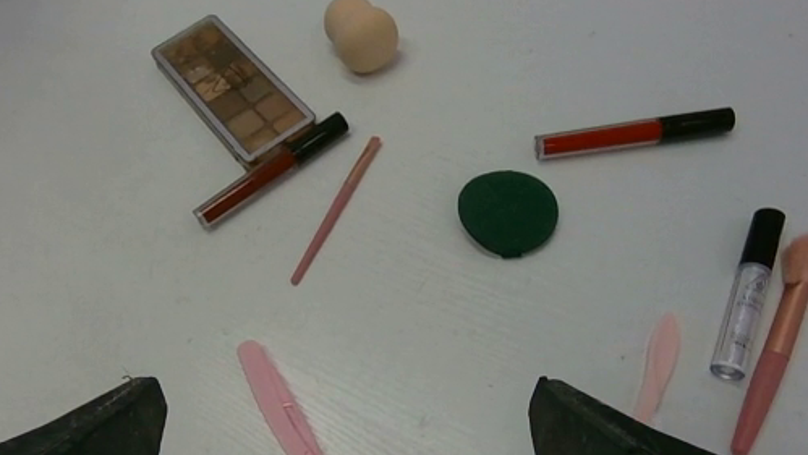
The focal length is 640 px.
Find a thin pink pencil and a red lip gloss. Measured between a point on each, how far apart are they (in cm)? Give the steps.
Thin pink pencil: pixel (368, 156), depth ≈ 36.6 cm
Red lip gloss: pixel (692, 127), depth ≈ 33.6 cm
Offset in the image plane ≈ 17.1 cm
Depth offset = 36.6 − 33.6 = 3.0 cm
Straight-line distance = √(offset in the image plane² + depth offset²) = √(17.1² + 3.0²) = 17.4 cm
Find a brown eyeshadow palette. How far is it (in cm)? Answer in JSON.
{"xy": [238, 96], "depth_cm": 39.8}
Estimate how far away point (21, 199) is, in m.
0.39
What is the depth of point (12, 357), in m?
0.34
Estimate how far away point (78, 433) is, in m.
0.11
